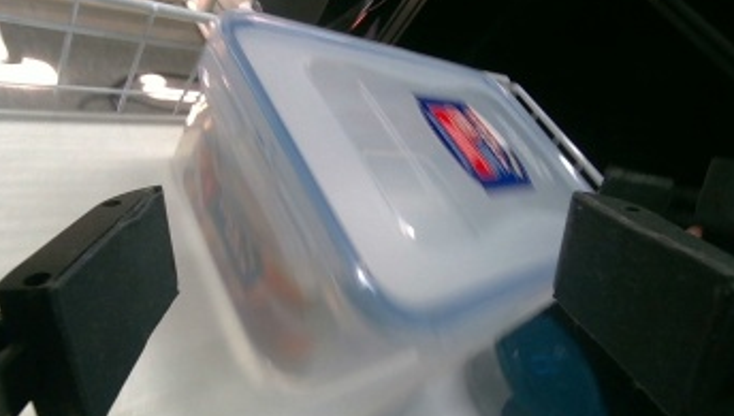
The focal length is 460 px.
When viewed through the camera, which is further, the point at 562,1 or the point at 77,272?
the point at 562,1

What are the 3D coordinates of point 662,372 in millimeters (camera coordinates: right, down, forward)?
(49, 28, 79)

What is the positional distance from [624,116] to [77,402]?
1.269 m

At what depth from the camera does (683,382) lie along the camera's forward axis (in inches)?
2.97

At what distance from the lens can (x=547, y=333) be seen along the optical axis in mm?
535

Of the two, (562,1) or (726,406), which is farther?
(562,1)

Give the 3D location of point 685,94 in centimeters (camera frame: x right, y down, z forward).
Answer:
(69.2, -24.5, 106.0)

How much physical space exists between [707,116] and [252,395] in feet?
3.702

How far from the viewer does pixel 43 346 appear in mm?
63

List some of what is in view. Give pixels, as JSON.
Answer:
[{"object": "lid", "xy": [417, 182]}]

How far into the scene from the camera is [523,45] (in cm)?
123.8

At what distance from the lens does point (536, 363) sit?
486 mm

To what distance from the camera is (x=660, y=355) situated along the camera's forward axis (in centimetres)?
8.0

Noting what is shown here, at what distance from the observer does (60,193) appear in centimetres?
35.2

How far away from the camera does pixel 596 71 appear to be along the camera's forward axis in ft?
3.785

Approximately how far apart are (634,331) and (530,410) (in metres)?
0.408

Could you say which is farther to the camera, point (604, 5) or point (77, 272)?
point (604, 5)
